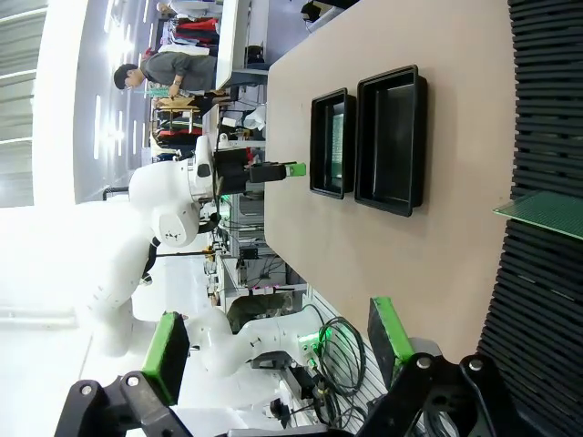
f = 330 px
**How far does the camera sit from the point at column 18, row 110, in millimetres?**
I'd estimate 2705 millimetres.

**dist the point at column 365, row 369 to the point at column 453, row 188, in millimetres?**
The distance is about 618 millimetres.

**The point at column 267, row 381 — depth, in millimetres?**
Close to 3386 millimetres.

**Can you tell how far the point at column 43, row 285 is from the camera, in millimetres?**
The depth is 3212 millimetres.

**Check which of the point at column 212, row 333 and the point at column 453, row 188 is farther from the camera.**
The point at column 212, row 333 lies farther out.

